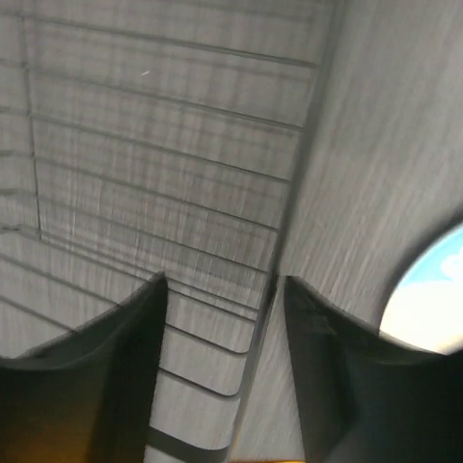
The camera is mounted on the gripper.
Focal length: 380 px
In the left-right direction, how far is the rack near column 256, row 329 from the fingers (cm)? Number only. Count left as positive. -1.8
gripper pushed 2 centimeters where it points... still short of the rack near column 256, row 329? Yes
